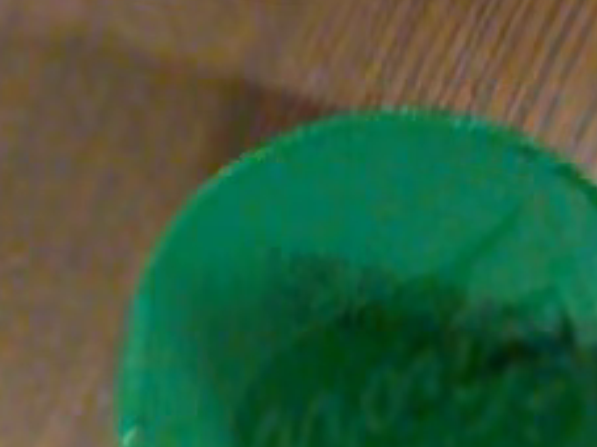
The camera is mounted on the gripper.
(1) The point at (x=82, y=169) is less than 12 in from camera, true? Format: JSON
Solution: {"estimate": true}
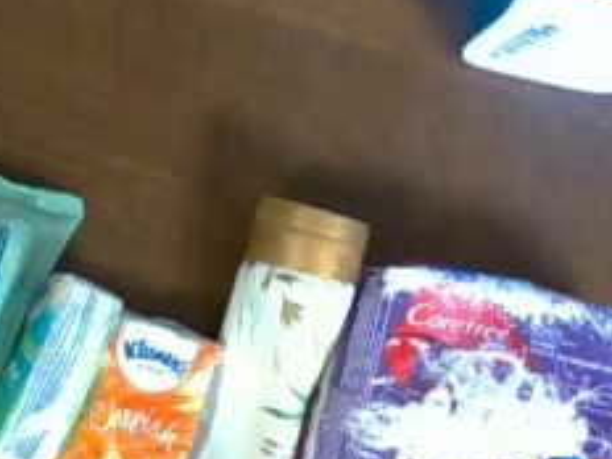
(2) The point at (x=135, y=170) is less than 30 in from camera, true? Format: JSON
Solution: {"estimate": true}
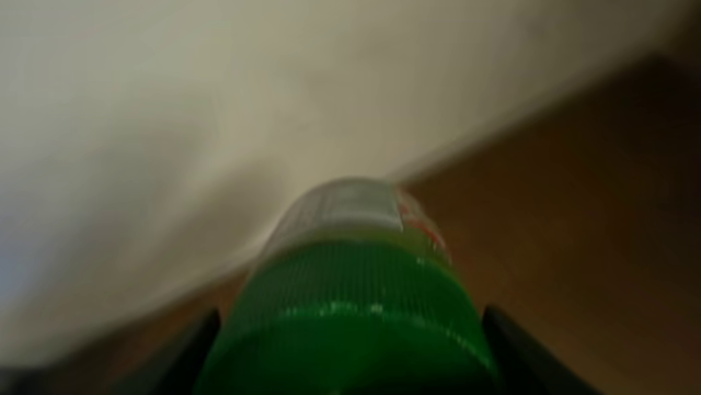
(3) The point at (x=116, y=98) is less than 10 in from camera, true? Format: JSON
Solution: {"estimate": true}
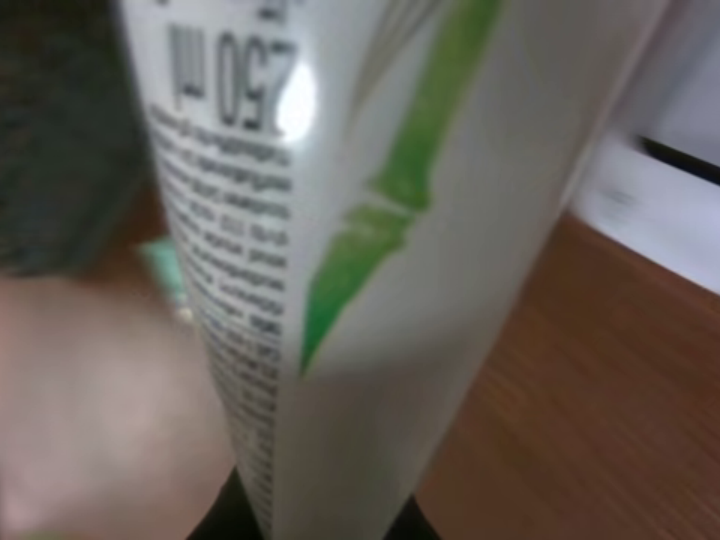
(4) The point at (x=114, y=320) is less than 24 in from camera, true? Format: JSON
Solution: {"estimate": true}
